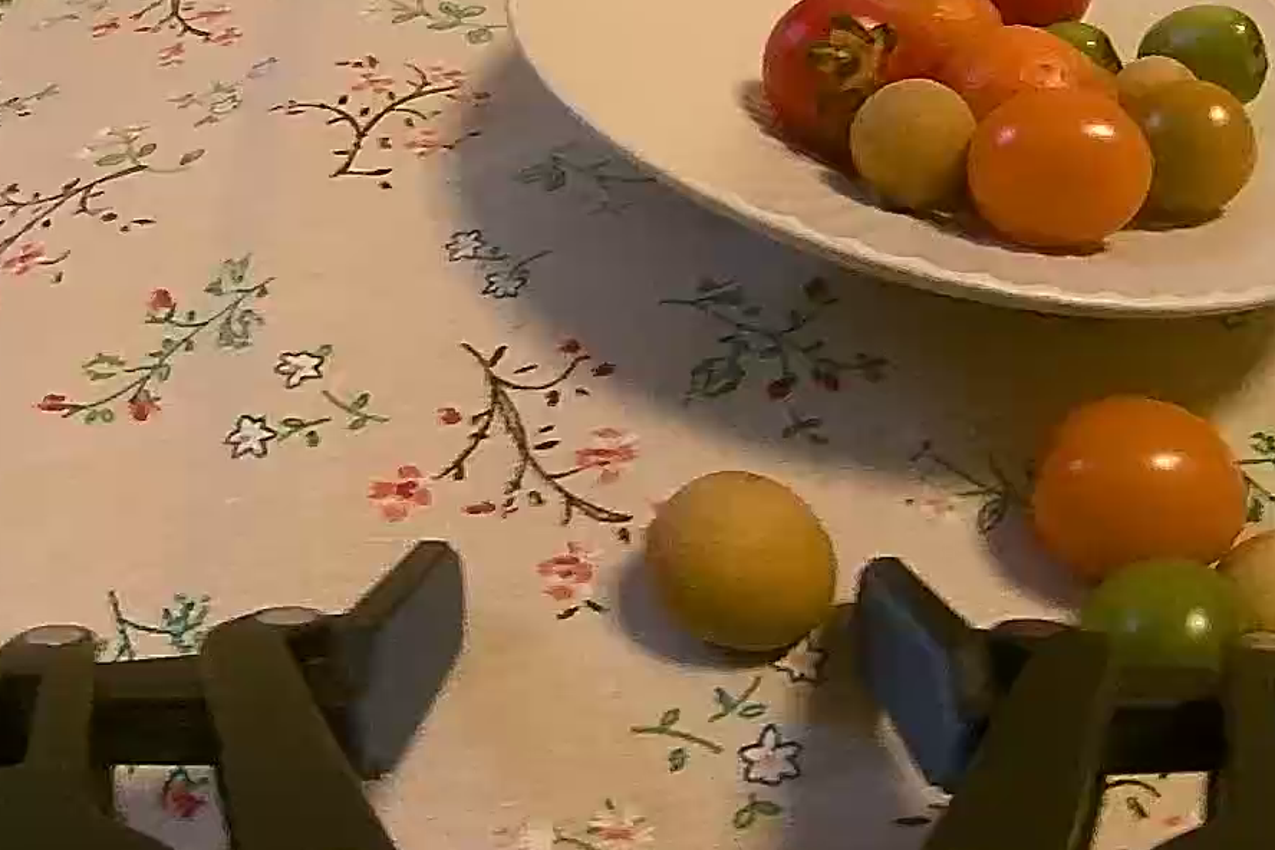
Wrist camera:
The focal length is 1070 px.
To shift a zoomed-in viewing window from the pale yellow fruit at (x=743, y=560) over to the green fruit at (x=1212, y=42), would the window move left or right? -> Right
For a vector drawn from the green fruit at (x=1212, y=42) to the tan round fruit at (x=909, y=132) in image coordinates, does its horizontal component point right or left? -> Left
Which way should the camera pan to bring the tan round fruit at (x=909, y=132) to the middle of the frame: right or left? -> Right
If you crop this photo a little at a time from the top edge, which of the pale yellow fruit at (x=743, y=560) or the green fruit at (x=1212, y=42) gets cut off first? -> The green fruit
